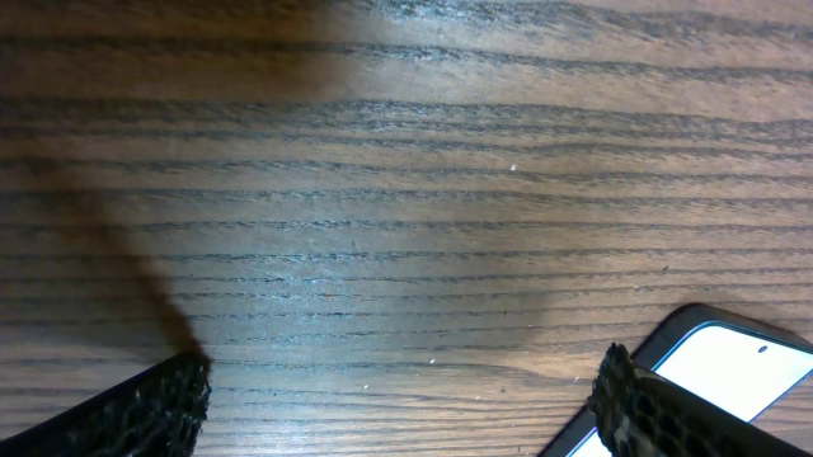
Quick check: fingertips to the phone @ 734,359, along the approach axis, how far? approximately 32 millimeters
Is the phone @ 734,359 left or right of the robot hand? right
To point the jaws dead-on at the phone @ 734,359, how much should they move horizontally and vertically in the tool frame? 109 millimeters to the right; 26 millimeters down
